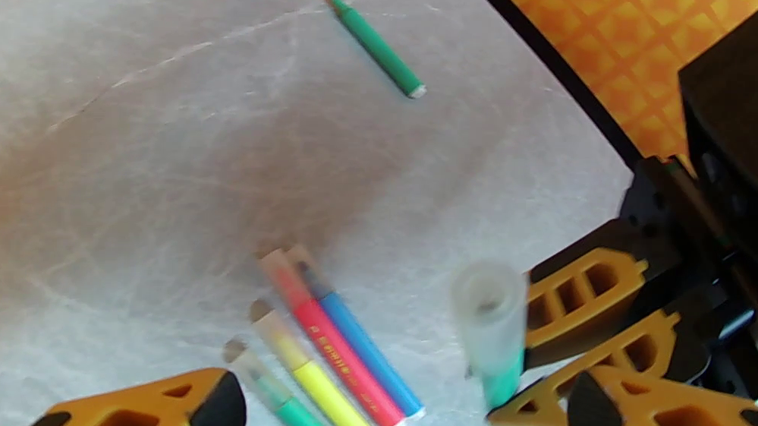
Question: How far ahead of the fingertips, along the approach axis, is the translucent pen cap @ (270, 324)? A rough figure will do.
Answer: 5 inches

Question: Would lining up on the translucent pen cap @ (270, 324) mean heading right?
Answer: no

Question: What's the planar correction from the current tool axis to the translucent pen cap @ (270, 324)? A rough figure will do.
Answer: 2 inches to the left, 5 inches down

